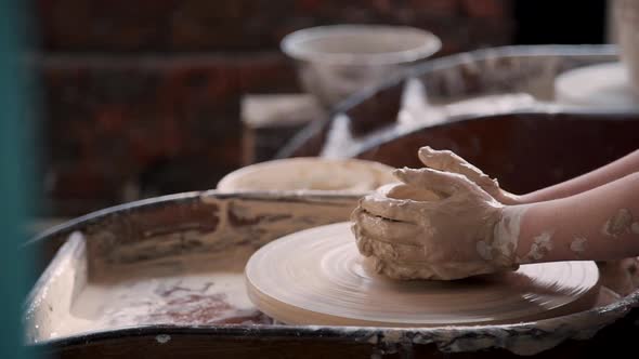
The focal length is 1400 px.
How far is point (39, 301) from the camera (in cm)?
121.7
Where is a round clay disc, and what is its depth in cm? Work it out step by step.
Location: (381, 301)
Edge pixels: (248, 278), (592, 301)
Size in the image = sqrt((592 - 248)^2 + (301 - 278)^2) = 345 px
Physical size: about 29.5 cm
Distance = focal length * physical size / size in the image = 1400 * 29.5 / 345 = 119.7 cm
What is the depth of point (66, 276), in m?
1.29
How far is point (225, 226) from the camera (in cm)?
141.6
